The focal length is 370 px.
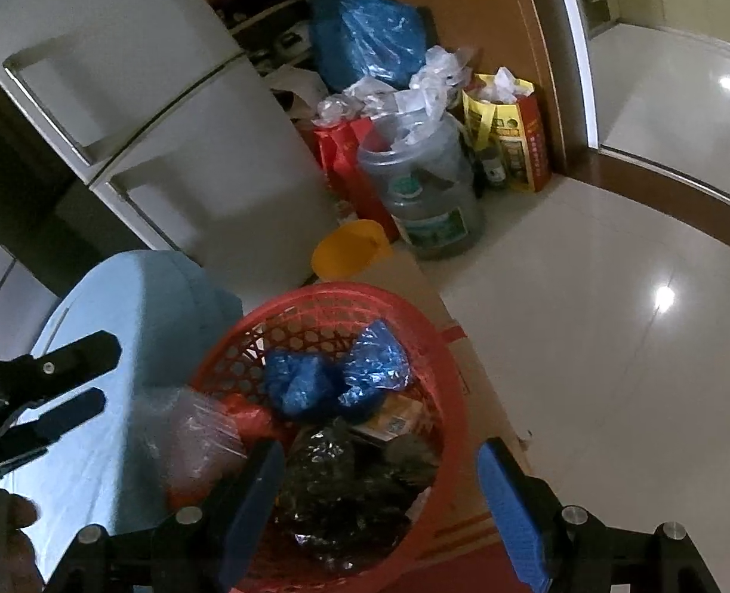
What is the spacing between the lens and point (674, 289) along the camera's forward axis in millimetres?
668

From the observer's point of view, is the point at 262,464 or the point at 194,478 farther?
the point at 194,478

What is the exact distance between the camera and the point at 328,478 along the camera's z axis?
22.6 centimetres

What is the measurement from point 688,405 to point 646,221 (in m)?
0.55

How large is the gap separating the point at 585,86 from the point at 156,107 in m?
1.23

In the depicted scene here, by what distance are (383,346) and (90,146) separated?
0.84 m

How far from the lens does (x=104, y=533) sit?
0.06 meters

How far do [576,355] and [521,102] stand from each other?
25.96 inches

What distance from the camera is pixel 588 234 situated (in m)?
0.87

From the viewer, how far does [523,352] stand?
2.493 ft

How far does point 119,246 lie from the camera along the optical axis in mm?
1286

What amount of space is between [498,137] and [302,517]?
39.99 inches

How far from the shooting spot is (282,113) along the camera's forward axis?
2.975 ft

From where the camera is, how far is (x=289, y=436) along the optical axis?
28.7 centimetres

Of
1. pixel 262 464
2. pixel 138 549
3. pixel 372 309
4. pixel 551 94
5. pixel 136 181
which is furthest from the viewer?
pixel 551 94

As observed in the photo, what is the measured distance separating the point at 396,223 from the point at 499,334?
0.41m

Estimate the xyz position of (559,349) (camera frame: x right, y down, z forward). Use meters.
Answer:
(0.430, 0.106, 0.727)

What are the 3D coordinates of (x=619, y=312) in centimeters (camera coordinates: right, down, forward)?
(59.1, 1.8, 71.1)

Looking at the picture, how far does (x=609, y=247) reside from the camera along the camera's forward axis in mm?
818

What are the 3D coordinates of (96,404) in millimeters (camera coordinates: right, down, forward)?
(-186, 67, 195)

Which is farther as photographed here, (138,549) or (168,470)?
(168,470)

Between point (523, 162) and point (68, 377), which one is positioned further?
point (523, 162)

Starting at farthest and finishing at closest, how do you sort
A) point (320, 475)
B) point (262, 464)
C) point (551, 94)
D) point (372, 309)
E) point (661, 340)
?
point (551, 94), point (661, 340), point (372, 309), point (320, 475), point (262, 464)
